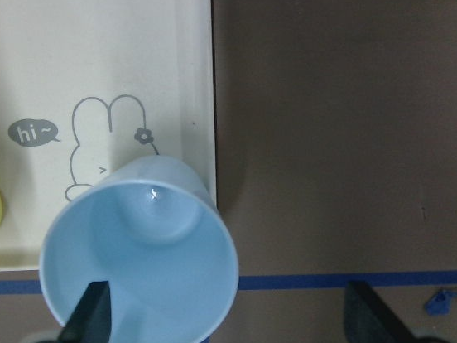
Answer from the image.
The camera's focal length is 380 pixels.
Compared with the light blue cup near (146, 232), the tray near (73, 55) sits to the left in the photo.
The vertical direction in the image that takes the gripper toward the tray near (73, 55) is up.
Along the image's vertical axis, the light blue cup near (146, 232) is displaced from the tray near (73, 55) in this direction: down.
